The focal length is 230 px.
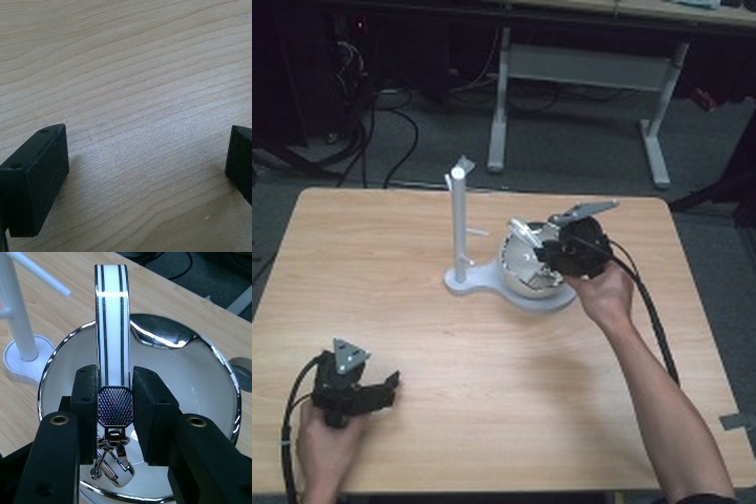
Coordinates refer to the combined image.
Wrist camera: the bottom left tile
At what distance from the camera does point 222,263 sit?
1.550m

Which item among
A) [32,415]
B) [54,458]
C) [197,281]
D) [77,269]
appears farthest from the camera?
[197,281]

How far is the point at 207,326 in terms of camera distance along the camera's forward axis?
32.3 cm

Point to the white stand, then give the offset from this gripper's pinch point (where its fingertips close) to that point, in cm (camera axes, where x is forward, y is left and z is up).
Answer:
(13,310), offset (6.9, 8.9, 6.4)

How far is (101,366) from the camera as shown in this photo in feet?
0.343

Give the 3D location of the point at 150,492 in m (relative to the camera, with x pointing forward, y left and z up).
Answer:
(0.144, -0.015, -0.071)

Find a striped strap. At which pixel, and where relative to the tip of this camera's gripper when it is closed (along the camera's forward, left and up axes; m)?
(110, 326), offset (-0.011, 0.001, 0.030)

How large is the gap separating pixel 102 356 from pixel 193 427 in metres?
0.051

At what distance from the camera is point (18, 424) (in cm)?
21.8

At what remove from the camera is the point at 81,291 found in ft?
1.081

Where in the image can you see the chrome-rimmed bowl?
(147, 357)

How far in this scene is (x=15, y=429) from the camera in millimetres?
215

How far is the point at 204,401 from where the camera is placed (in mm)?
175

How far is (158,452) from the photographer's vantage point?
0.273 feet

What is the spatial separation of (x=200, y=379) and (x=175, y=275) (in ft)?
4.688

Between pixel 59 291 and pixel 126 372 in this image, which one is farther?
pixel 59 291

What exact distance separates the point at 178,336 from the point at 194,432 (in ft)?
0.285

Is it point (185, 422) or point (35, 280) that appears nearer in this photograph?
point (185, 422)

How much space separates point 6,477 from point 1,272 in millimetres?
153

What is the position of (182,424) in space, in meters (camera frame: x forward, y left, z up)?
(0.074, -0.017, -0.015)
